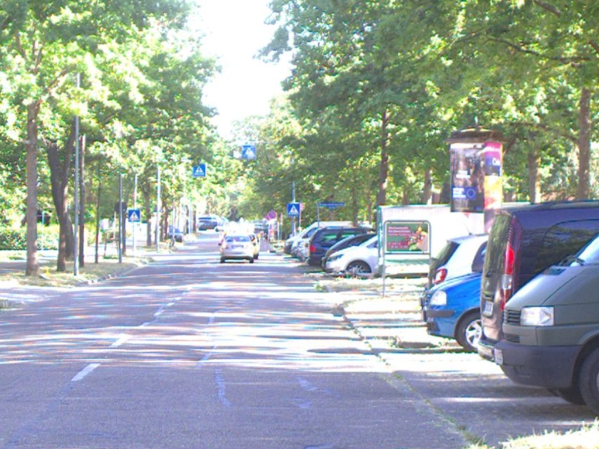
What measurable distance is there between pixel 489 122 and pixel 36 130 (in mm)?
14083

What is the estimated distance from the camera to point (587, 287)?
20412 mm

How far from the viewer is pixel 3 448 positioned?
17.6m

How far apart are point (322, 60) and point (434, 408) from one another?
5812 cm

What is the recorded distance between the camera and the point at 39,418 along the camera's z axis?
20847 mm

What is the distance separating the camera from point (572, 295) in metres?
20.4

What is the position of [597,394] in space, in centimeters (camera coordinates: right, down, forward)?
(251, 142, 2064)

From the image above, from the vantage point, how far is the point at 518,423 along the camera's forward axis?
20.2 meters

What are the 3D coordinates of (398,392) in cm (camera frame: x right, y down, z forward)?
(98, 166, 2426)

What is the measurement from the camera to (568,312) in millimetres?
20081

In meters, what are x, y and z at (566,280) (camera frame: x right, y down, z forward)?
(2.25, 0.46, 20.74)

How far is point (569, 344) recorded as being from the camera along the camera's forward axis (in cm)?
2029

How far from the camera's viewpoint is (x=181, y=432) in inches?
757

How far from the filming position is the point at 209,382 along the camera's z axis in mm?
25382
